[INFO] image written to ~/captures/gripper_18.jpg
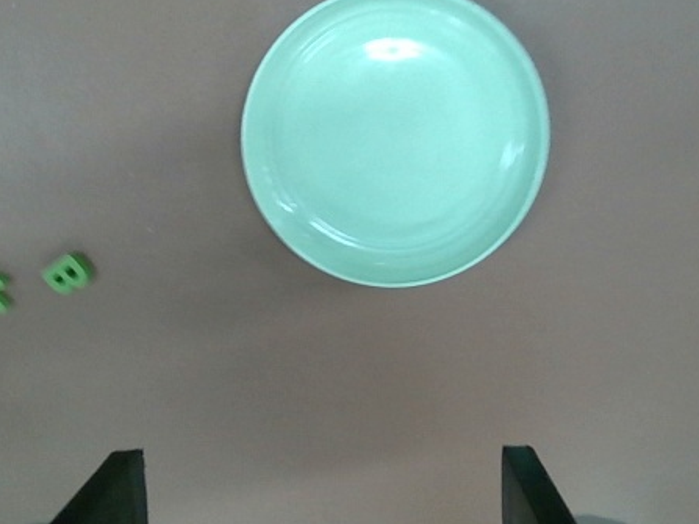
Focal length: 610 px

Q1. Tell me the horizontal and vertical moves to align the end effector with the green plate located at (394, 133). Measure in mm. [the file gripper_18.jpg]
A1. 35 right; 102 up

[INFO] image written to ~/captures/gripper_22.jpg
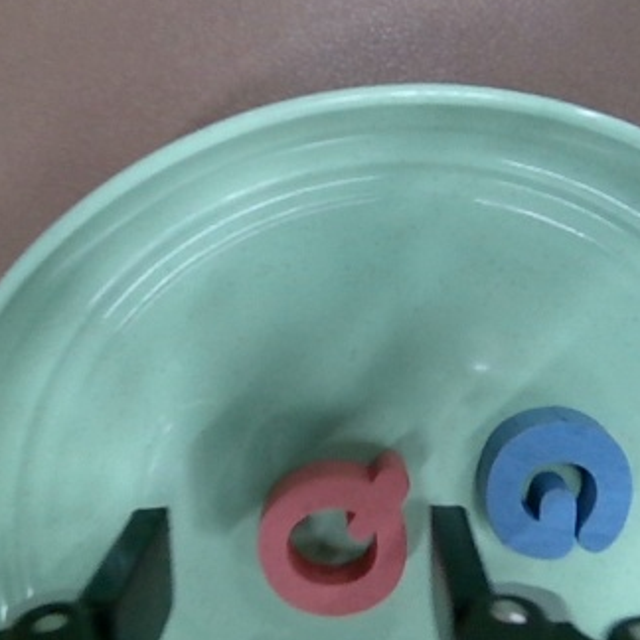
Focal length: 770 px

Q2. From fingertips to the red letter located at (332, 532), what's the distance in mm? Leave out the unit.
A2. 9

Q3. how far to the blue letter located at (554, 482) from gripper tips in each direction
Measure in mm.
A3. 55 right; 13 up; 0 forward

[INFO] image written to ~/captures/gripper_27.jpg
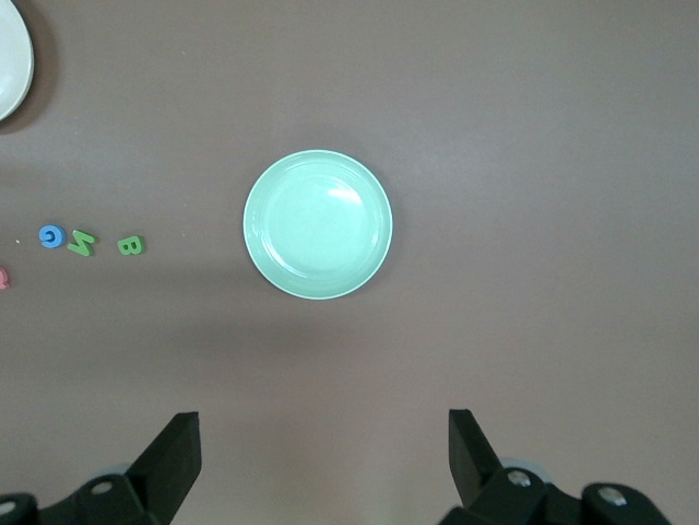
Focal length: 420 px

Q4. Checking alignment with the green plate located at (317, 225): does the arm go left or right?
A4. left

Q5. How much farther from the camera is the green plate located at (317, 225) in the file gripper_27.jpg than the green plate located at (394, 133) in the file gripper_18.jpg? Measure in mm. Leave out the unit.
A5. 172

